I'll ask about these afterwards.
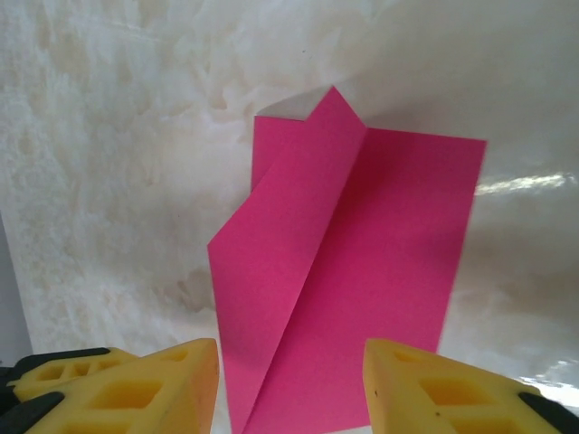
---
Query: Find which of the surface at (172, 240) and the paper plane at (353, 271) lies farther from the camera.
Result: the surface at (172, 240)
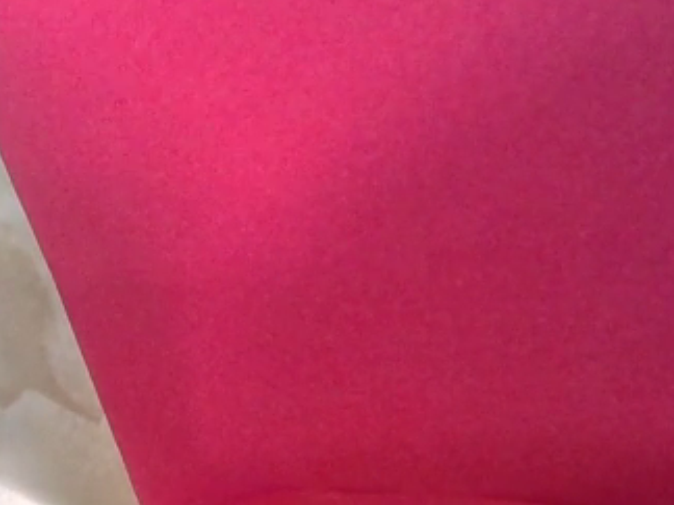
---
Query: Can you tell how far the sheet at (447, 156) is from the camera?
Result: 2.4in
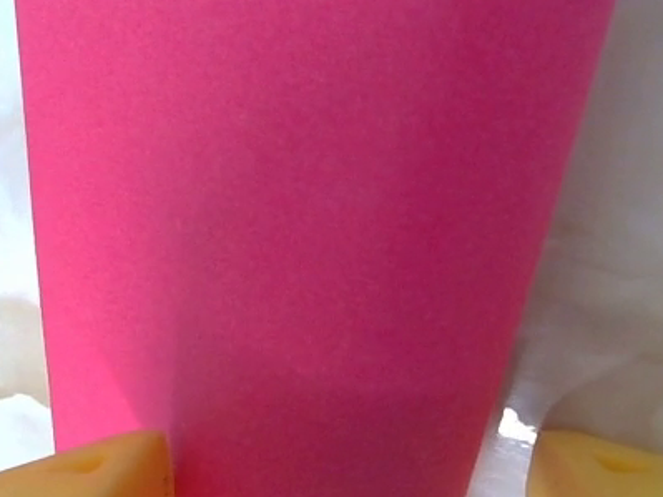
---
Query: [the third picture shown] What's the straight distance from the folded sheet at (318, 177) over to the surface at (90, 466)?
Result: 1.8in
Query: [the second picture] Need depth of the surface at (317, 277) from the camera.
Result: 2.8in
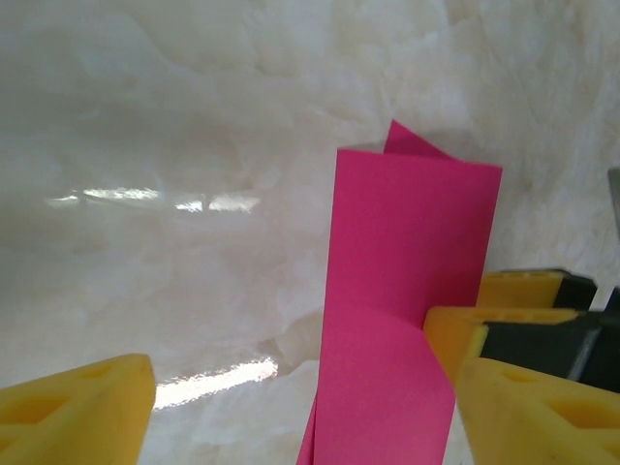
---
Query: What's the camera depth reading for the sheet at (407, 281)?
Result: 7.7in
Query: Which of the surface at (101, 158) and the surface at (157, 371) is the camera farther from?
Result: the surface at (157, 371)
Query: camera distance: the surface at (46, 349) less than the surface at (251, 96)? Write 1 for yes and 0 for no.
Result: 1
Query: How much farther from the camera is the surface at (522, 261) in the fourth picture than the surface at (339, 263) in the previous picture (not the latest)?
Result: 8.3in
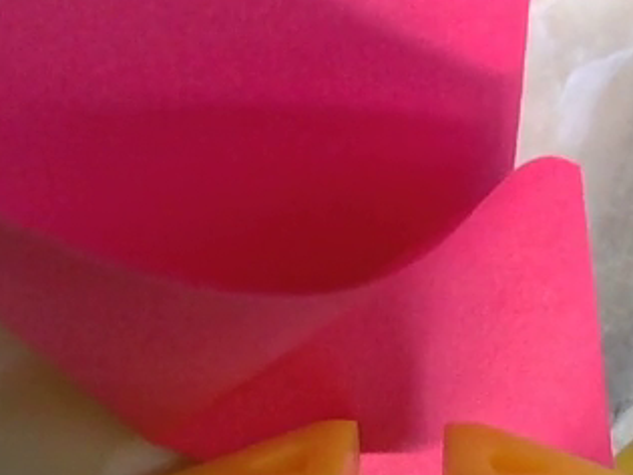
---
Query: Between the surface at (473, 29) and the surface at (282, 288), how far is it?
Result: 1.3in
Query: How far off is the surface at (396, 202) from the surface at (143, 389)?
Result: 1.2in
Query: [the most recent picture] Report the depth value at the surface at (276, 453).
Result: 3.3in
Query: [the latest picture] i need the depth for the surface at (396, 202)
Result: 3.3in
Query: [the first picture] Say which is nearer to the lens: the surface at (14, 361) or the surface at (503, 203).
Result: the surface at (503, 203)
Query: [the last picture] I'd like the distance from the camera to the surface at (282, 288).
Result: 3.1in
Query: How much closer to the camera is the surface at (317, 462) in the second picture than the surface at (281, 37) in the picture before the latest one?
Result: 2.6in
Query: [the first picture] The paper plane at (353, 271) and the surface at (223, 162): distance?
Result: 3.3in
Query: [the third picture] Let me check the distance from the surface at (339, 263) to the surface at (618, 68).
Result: 1.7in
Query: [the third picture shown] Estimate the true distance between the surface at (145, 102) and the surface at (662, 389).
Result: 3.2in
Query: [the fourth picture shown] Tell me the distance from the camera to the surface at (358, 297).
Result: 7.3in
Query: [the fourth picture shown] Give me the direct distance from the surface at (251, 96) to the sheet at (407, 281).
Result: 4.6in
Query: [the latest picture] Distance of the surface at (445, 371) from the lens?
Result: 3.8in
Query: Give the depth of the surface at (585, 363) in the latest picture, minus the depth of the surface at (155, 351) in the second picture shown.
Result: 0.8in
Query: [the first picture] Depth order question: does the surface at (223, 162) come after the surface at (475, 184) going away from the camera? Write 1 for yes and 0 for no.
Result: 1
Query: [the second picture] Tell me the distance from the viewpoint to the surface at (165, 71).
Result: 3.0in
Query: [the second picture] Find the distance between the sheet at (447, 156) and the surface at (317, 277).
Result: 0.7in
